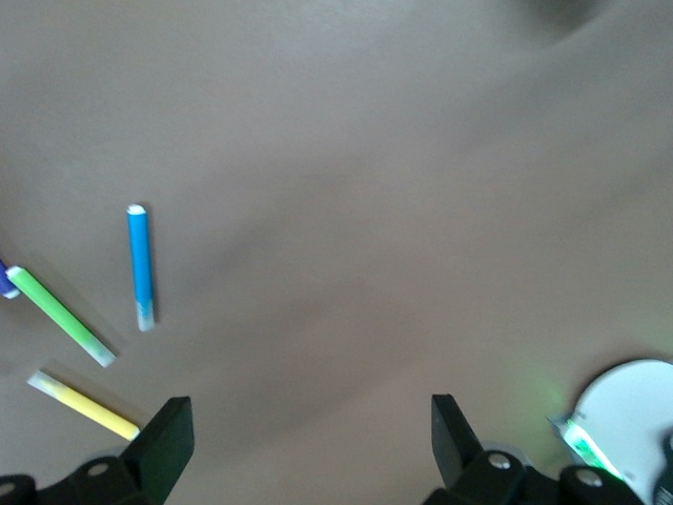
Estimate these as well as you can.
The TCP, moving up or down in the tool frame to center on the blue marker at pixel column 139, row 230, needs to go 5.6 cm up.
Counting only the direction the gripper points, the blue marker at pixel column 139, row 230 is ahead of the jaw tips by 22.1 cm.
Horizontally, the blue marker at pixel column 139, row 230 is offset from the gripper to the left.
